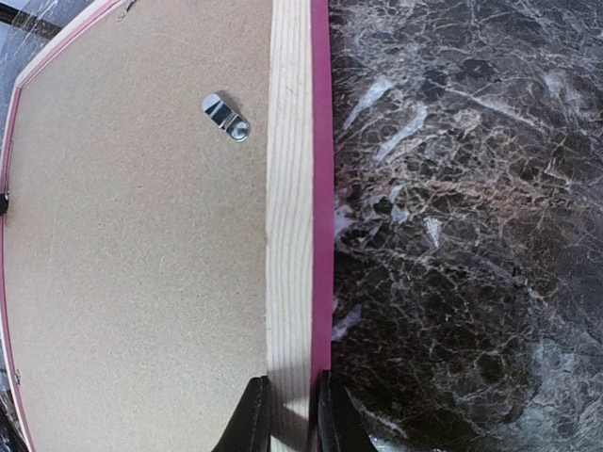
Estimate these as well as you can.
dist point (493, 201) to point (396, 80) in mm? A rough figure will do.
50mm

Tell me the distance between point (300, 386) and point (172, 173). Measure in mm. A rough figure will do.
93mm

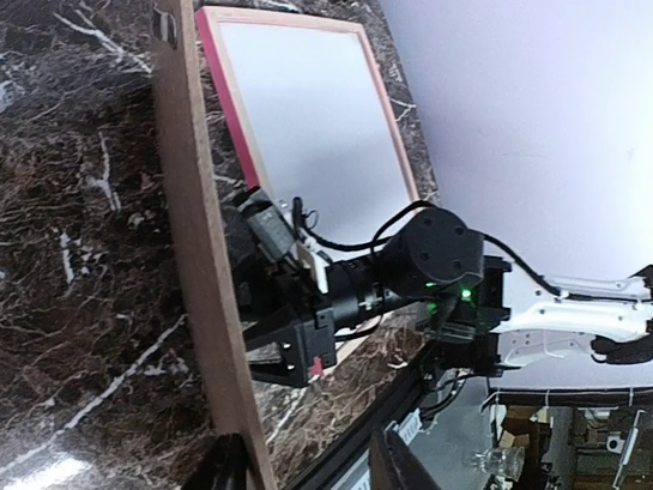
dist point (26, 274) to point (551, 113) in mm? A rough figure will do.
828mm

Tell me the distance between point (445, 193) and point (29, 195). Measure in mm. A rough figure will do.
776mm

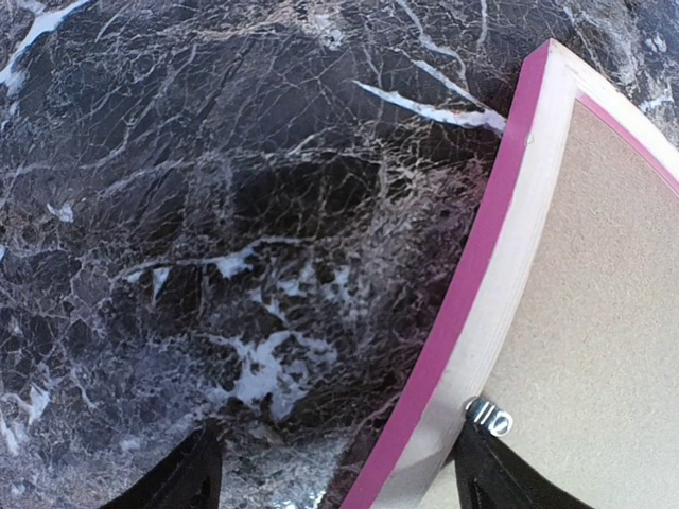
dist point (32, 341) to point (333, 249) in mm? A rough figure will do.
112mm

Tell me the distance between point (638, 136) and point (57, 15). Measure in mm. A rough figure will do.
236mm

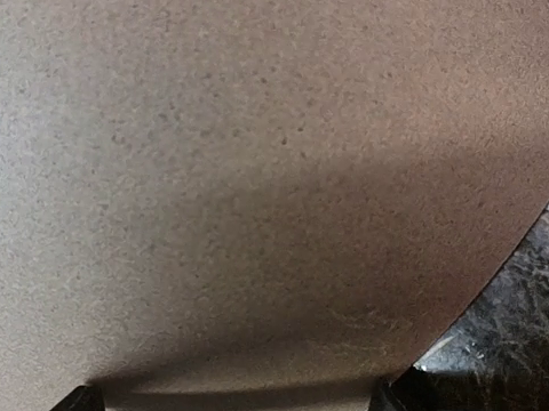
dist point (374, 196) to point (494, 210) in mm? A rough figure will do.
27mm

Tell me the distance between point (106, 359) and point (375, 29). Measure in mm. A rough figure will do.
96mm

